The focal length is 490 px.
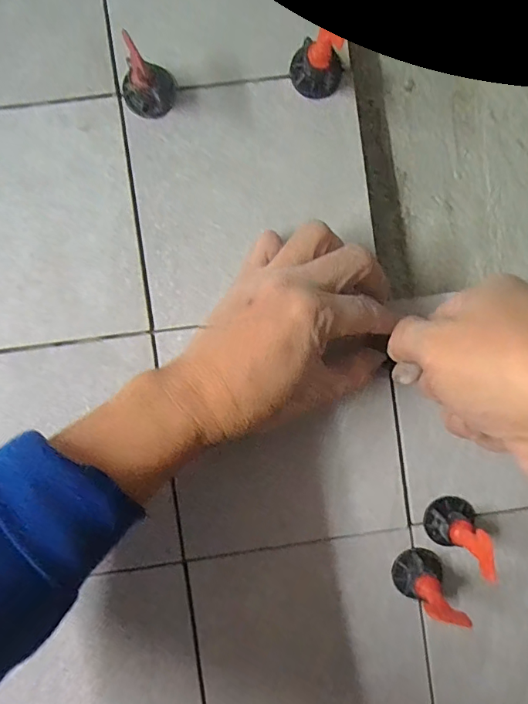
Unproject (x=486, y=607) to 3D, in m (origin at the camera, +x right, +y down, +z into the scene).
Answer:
(0.150, 0.173, 0.329)

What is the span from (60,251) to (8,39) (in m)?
0.136

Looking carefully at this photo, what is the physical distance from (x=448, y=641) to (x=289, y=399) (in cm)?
21.6

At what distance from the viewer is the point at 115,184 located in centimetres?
31.4

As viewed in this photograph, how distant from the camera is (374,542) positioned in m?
0.325

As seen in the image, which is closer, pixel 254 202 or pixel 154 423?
pixel 154 423

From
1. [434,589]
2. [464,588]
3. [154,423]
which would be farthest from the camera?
[464,588]

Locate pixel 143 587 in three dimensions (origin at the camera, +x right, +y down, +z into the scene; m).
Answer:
(-0.079, 0.154, 0.317)

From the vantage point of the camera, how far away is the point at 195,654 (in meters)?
0.323

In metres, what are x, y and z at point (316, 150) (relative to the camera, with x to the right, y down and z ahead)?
(0.034, -0.131, 0.318)

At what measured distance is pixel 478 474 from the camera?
325mm

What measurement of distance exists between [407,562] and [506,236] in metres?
0.236

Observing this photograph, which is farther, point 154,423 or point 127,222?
point 127,222

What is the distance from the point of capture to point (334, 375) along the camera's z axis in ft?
0.913

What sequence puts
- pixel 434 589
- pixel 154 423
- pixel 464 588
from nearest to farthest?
1. pixel 154 423
2. pixel 434 589
3. pixel 464 588

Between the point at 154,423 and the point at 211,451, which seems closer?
the point at 154,423

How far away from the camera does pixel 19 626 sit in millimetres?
217

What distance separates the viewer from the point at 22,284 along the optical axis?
0.317 meters

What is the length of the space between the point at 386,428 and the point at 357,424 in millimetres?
20

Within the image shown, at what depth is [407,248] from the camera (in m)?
0.344

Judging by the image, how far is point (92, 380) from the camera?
0.314 metres

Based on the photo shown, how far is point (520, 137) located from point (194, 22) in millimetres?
237

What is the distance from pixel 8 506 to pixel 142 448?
0.061 meters
